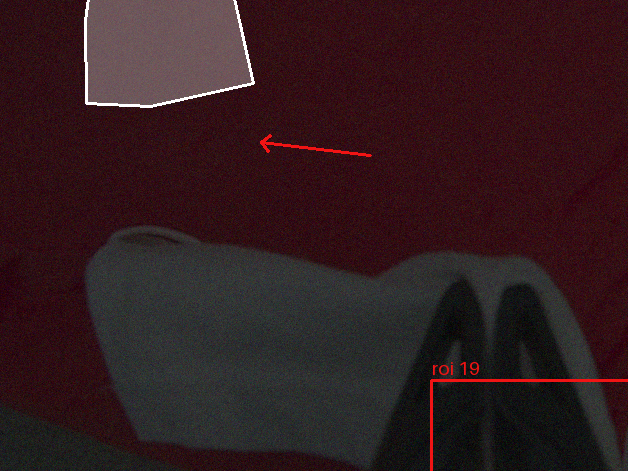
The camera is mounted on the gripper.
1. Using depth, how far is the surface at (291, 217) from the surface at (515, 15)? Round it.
4 in
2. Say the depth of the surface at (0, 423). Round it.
9 in
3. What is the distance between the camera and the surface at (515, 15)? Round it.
9 in
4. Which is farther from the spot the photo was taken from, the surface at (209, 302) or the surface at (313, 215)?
The surface at (313, 215)
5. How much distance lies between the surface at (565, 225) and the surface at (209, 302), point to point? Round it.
5 in
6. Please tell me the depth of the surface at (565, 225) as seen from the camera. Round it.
8 in
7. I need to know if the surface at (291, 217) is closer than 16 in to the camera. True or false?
True
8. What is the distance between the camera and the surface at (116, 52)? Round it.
10 in
